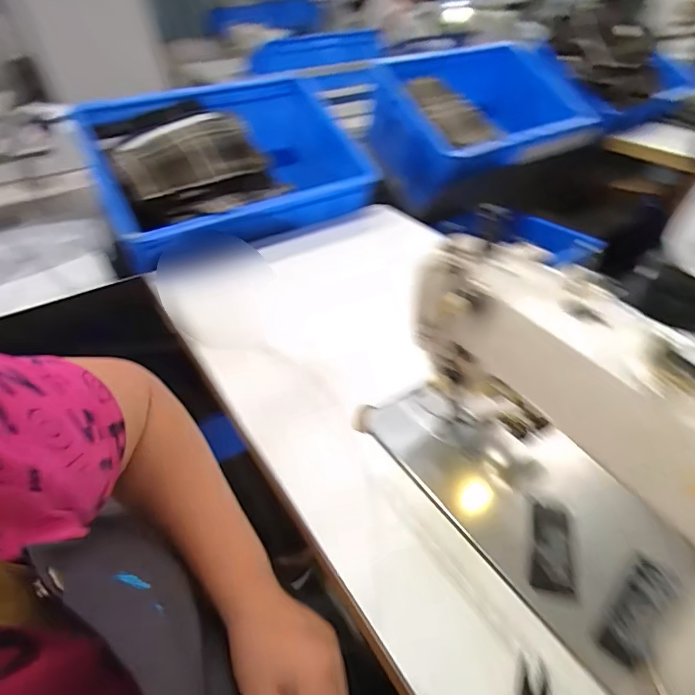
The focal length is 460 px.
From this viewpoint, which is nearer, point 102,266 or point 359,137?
point 102,266

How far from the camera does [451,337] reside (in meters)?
0.422

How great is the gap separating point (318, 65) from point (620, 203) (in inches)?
53.78

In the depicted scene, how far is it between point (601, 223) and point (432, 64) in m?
1.171

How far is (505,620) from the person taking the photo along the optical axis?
0.382 metres

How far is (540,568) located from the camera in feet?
1.317

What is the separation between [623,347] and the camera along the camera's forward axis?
0.987 feet

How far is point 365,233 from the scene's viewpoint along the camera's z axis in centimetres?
95.5

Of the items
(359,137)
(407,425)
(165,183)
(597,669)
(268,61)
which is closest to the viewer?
(597,669)

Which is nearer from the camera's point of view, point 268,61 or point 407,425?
point 407,425

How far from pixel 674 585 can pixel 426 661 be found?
0.727 feet

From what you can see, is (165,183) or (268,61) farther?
(268,61)

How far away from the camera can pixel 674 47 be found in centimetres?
198.5

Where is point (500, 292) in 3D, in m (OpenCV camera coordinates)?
(0.121, -0.044, 0.363)

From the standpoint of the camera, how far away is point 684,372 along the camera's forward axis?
0.906 ft

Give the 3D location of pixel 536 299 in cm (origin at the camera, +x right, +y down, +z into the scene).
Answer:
(14.6, -3.7, 35.3)

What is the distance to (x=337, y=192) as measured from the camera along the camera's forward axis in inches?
37.77

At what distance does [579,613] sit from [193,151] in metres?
0.912

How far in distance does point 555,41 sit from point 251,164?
1.081 meters

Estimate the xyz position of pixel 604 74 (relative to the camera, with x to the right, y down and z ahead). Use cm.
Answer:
(75.2, -80.0, 133.8)

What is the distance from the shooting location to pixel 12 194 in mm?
1039

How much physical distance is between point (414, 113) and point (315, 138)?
0.947 ft

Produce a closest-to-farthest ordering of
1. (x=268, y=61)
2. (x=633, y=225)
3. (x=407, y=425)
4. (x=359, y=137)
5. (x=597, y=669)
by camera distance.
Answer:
(x=597, y=669) → (x=407, y=425) → (x=359, y=137) → (x=268, y=61) → (x=633, y=225)
